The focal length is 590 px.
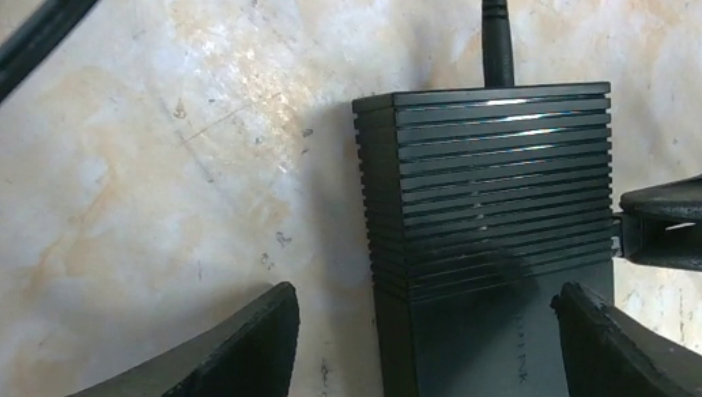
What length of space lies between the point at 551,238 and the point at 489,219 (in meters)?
0.020

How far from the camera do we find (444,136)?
0.464ft

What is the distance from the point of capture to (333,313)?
6.39 inches

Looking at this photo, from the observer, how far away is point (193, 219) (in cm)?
14.5

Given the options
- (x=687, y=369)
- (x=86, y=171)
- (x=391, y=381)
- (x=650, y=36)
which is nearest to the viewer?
(x=687, y=369)

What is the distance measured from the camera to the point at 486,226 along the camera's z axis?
14.5 cm

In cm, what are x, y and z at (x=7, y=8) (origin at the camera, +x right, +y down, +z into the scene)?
(-6.8, -3.8, 12.8)

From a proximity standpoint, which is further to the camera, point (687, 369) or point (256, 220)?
point (256, 220)

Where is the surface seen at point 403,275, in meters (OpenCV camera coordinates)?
(0.013, 0.019, 0.141)

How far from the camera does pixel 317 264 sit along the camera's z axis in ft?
0.524

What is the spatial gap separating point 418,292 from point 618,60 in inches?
5.36

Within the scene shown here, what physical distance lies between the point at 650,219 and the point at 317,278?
10.7 cm

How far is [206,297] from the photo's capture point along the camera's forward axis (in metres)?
0.147

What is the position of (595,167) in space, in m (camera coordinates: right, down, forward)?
(0.068, -0.009, 0.156)

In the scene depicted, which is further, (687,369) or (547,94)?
(547,94)

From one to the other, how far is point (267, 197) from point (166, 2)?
50mm

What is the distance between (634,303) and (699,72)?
10.6cm

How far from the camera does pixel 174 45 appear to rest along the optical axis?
14.3 centimetres

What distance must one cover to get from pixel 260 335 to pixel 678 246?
132 mm

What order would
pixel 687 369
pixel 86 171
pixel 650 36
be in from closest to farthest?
pixel 687 369 < pixel 86 171 < pixel 650 36

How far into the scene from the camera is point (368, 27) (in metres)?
0.166

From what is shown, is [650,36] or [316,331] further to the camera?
[650,36]

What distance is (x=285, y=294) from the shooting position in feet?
0.458
